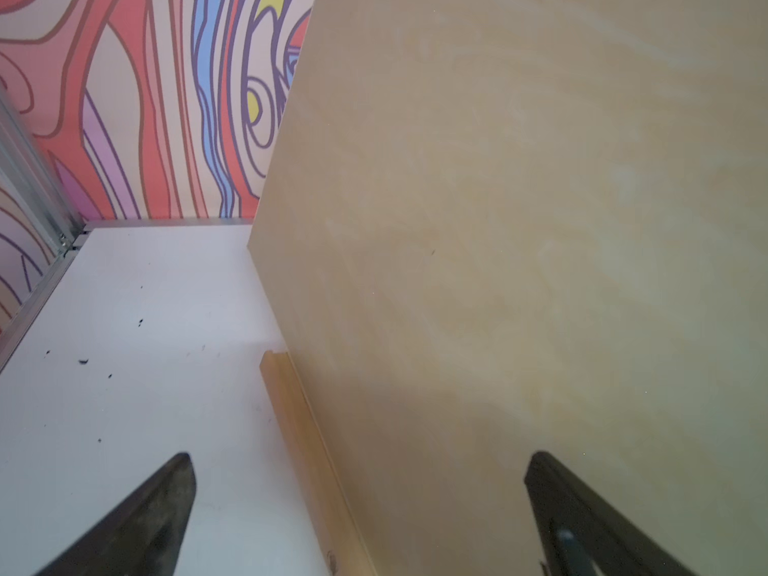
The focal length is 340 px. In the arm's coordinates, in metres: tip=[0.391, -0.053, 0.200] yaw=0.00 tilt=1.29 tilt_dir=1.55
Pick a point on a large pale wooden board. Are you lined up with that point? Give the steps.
Large pale wooden board: at (549, 241)
Where the gripper would land if lowered vertically: (338, 574)
Offset right in the picture ≈ 0.063 m
Offset up in the picture ≈ 0.060 m
Picture right, in the arm's axes = (cos(yaw), sin(yaw)) = (cos(0.00), sin(0.00)) = (1.000, 0.000)
Picture up, in the arm's axes = (-sin(yaw), cos(yaw)) = (0.000, 1.000)
Move = offset right × picture right + offset up × picture up = 0.063 × (1.000, 0.000) + 0.060 × (0.000, 1.000) = (0.063, 0.060) m
New position = tip + move = (0.391, -0.053) + (0.063, 0.060) = (0.454, 0.007) m
Length of the move = √(0.063² + 0.060²) = 0.087 m
Lined up (within 0.02 m)? 0.087 ≥ 0.02, so no
